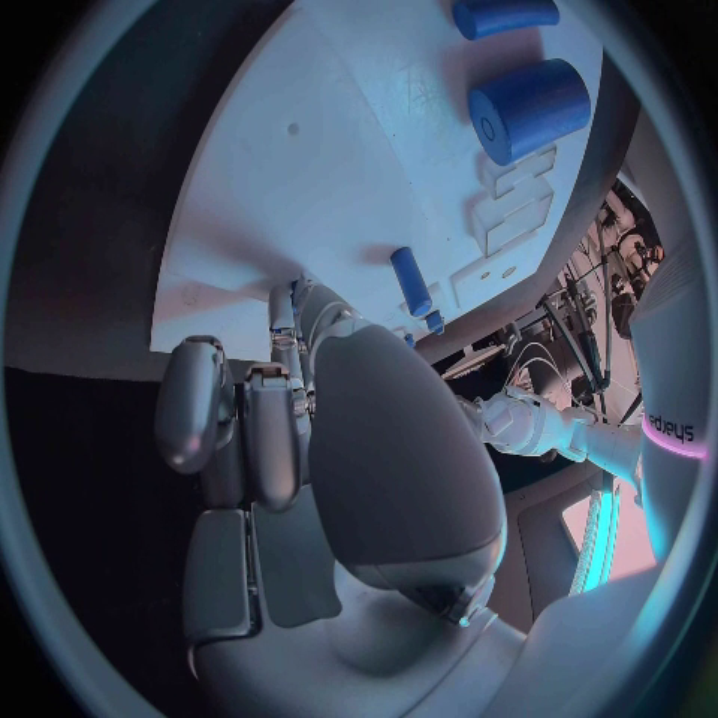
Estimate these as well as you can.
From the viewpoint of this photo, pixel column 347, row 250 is 0.133 m away.
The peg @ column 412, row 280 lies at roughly 0.125 m from the camera.
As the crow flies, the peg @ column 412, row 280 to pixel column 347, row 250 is 0.047 m.
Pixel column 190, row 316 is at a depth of 0.135 m.
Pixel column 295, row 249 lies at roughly 0.116 m from the camera.
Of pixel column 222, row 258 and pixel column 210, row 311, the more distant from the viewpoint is pixel column 210, row 311.
